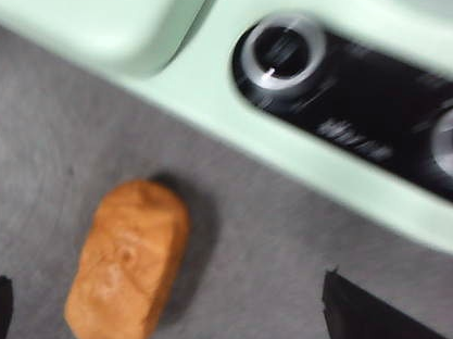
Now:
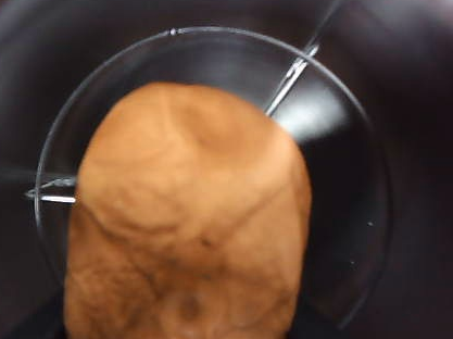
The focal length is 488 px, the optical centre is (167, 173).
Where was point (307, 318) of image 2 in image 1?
on the gripper
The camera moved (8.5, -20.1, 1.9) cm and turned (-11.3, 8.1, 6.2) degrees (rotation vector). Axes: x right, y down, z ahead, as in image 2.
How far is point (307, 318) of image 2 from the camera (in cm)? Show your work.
In image 1: it moves with the camera, so can't triangulate
Depth: about 9.5 cm
